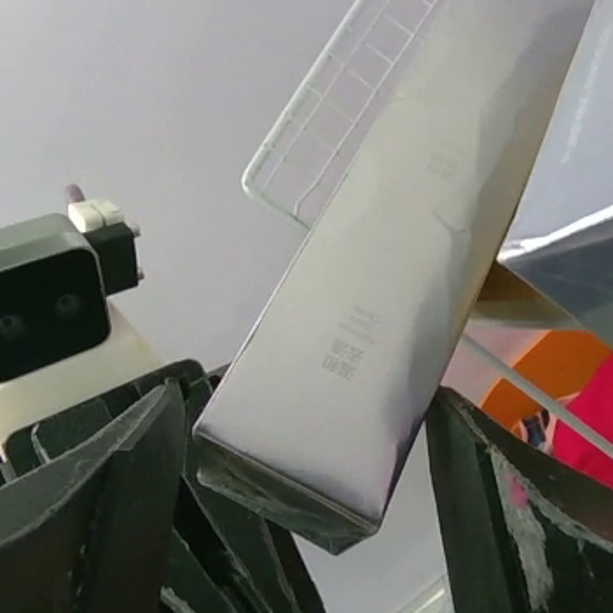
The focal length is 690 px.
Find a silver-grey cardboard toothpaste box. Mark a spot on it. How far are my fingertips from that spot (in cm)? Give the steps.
Where the fingertips would meet: pixel (305, 399), depth ~ 14.9 cm
Silver-grey cardboard toothpaste box: pixel (308, 428), depth ~ 12.8 cm
Forward = object depth - fingertip depth = 12.8 - 14.9 = -2.1 cm
Right of the fingertips ~ 0.1 cm
Down from the fingertips ~ 0.3 cm
Straight-line distance = sqrt(forward**2 + right**2 + down**2) = sqrt((-2.1)**2 + 0.1**2 + 0.3**2) = 2.1 cm
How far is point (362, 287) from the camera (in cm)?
13.3
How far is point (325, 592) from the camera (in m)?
0.848
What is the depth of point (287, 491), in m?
0.129
